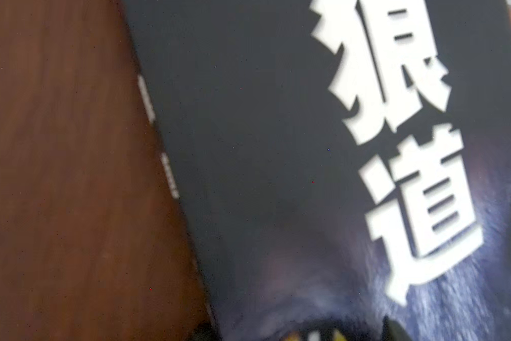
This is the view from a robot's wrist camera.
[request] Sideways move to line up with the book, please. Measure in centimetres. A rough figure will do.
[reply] Roughly 2 centimeters to the right.
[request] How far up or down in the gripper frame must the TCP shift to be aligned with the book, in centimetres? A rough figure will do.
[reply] Looks like 3 centimeters up.
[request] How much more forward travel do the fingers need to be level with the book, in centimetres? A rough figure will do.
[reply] Still 2 centimeters.
